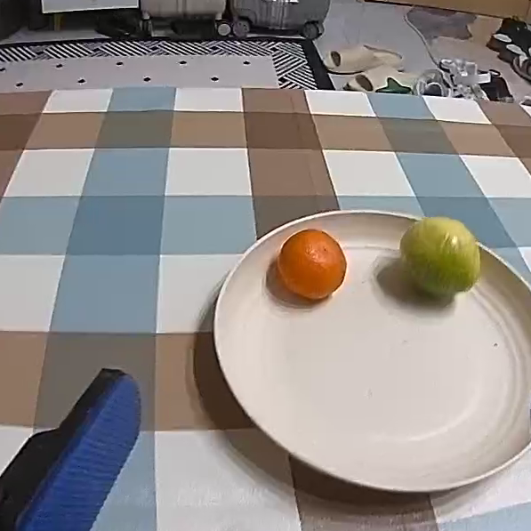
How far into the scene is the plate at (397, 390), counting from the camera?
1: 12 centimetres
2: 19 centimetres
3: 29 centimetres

3

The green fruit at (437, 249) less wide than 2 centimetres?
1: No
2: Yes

1

